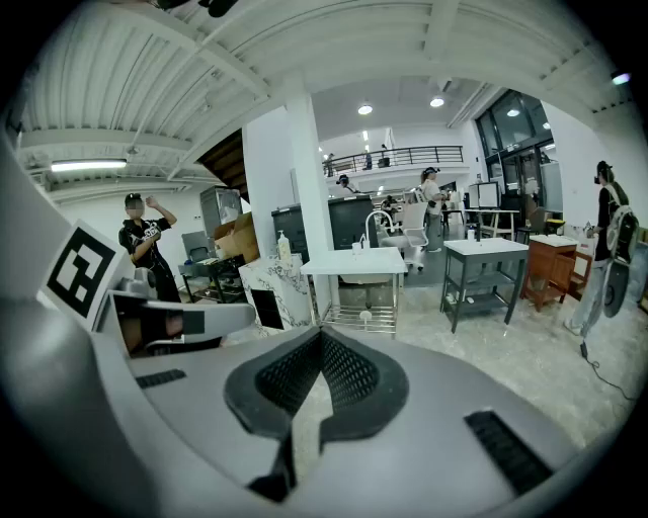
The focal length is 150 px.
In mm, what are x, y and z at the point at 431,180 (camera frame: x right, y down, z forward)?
(1928, -1314, 2240)

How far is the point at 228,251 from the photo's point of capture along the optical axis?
1.927 meters

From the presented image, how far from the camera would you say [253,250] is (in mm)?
2058

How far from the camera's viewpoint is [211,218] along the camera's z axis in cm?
227.5

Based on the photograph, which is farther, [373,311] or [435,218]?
[435,218]

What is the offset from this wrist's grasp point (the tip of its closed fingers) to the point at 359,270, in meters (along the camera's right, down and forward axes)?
(0.232, 0.052, 0.831)

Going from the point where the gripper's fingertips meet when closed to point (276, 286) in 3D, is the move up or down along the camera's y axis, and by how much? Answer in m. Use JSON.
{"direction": "down", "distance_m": 0.220}

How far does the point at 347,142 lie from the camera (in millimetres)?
5671

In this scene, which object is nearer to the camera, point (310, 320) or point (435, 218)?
point (310, 320)

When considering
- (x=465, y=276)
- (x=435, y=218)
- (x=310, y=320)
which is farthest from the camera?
(x=435, y=218)

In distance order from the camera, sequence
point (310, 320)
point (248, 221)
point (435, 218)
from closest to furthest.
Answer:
point (310, 320) → point (248, 221) → point (435, 218)

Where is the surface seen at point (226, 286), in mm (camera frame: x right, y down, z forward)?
(-1461, 493, 2029)

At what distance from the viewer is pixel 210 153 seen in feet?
6.911

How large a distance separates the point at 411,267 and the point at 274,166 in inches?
102.50

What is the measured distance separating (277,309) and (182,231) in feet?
12.200

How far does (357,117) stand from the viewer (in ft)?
15.205

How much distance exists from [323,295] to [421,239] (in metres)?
1.386

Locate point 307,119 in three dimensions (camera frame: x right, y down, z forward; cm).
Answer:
(-16.4, -132.2, 121.1)

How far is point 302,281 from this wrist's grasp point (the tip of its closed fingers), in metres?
1.477

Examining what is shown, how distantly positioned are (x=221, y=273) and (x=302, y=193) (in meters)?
1.264

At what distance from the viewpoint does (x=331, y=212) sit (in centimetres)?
167.2

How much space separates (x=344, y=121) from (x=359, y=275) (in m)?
6.374

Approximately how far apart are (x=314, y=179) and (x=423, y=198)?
205.8 cm

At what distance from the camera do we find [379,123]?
4748mm

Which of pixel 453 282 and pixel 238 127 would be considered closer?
pixel 453 282

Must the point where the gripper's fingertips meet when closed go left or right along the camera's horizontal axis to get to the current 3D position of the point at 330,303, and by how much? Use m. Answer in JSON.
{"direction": "right", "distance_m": 0.078}

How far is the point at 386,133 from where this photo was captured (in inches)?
200.48
